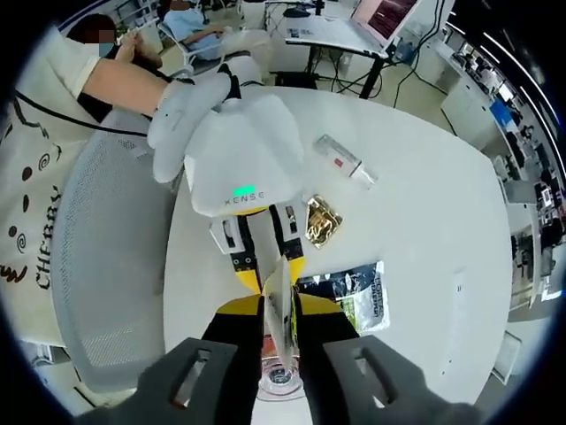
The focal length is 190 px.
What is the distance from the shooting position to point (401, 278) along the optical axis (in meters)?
0.260

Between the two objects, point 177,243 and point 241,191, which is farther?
point 177,243

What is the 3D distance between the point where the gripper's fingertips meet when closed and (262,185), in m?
0.083

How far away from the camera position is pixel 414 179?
1.065ft

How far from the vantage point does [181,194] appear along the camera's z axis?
289 millimetres

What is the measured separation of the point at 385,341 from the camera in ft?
0.736

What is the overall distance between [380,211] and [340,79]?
187.0 centimetres

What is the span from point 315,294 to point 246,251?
0.138 meters

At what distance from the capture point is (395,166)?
33.0cm

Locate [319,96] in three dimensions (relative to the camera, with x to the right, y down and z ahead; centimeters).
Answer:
(9.5, -28.3, 38.3)

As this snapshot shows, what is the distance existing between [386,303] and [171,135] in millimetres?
338

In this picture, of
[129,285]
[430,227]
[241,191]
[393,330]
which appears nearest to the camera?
[241,191]

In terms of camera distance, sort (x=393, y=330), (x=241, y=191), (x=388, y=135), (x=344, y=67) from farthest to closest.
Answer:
(x=344, y=67), (x=388, y=135), (x=393, y=330), (x=241, y=191)

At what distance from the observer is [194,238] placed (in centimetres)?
26.8

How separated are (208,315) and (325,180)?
0.287 m

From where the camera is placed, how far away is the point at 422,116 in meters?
1.491

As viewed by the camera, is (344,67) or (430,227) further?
(344,67)

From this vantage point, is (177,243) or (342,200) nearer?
(177,243)

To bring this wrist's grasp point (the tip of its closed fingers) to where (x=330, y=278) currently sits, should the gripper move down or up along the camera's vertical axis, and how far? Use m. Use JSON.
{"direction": "down", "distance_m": 0.041}

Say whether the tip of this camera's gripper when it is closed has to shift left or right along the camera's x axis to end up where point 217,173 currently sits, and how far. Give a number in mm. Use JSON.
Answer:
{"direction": "left", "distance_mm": 39}

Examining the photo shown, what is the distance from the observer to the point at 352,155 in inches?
11.58

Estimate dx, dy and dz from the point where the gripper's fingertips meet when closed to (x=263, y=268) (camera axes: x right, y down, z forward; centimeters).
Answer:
(-3.6, 2.4, 13.2)

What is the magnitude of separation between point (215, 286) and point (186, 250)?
0.073 meters

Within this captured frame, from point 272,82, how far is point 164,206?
1.544m

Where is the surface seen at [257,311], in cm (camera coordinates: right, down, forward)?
(-1.2, 5.1, 8.8)

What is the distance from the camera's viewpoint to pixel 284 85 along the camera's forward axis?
1.326 m

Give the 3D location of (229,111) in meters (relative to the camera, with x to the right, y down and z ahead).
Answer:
(-0.024, -0.048, 0.076)
